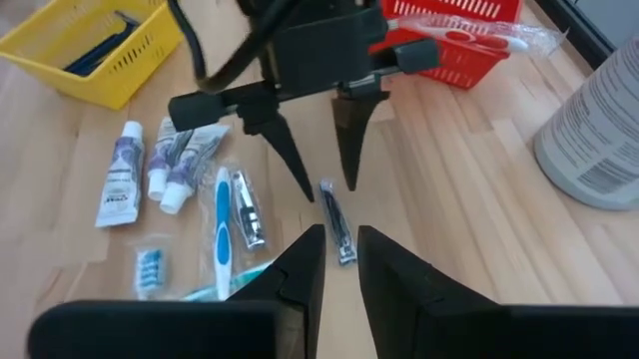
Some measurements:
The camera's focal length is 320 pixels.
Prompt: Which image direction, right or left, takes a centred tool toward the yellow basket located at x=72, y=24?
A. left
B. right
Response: A

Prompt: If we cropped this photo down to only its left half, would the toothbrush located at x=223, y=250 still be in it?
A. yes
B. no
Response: A

